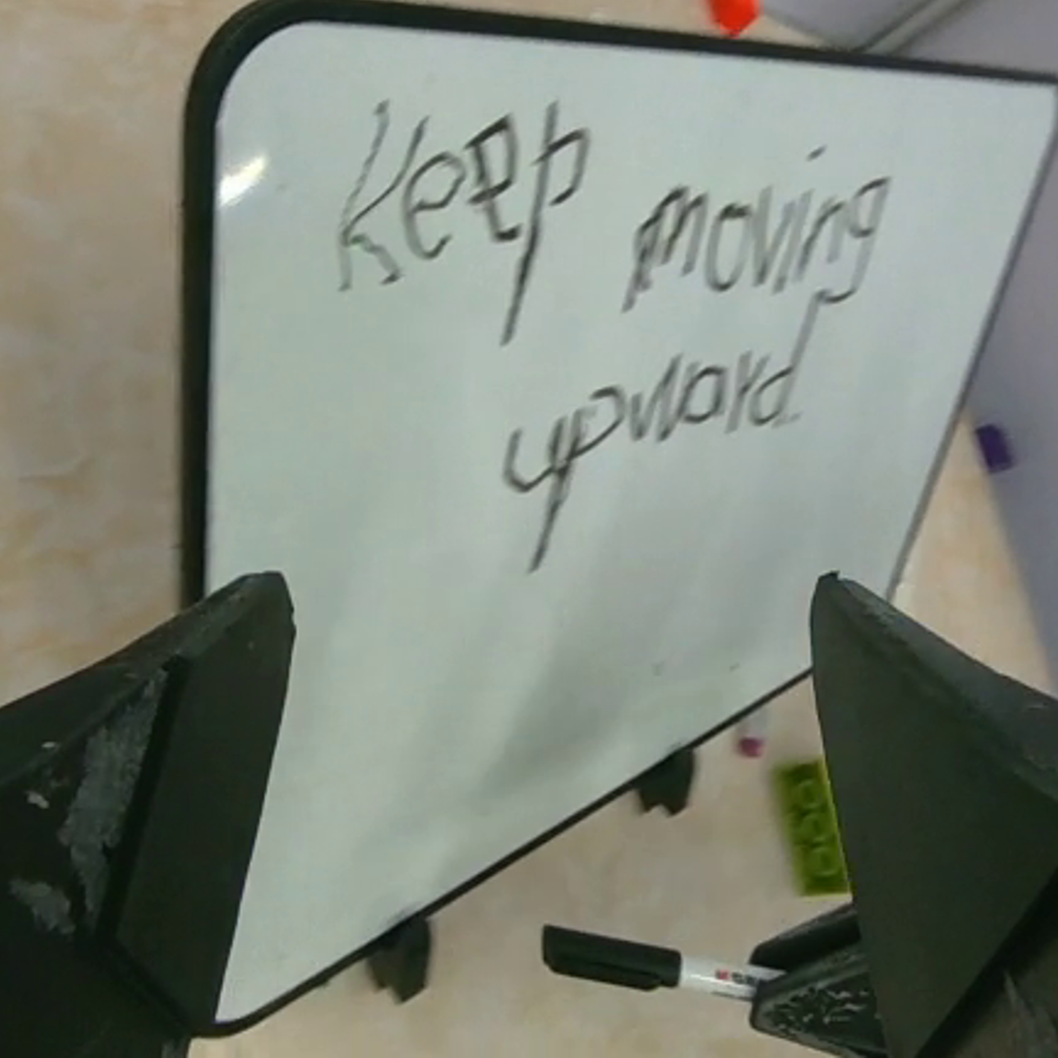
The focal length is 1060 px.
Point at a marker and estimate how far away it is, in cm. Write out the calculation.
Pixel: (591, 958)
Endpoints: (542, 947), (756, 989)
Span in the image = √((756 − 542)² + (989 − 947)²) = 218 px
True span ≈ 6.5 cm
Distance = focal length × true span ÷ span in the image = 1060 × 6.5 ÷ 218 = 31.6 cm
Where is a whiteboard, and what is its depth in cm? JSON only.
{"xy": [598, 260], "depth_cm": 29.1}
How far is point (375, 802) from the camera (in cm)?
32.9
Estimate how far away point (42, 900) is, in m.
0.079
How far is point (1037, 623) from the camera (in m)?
0.804
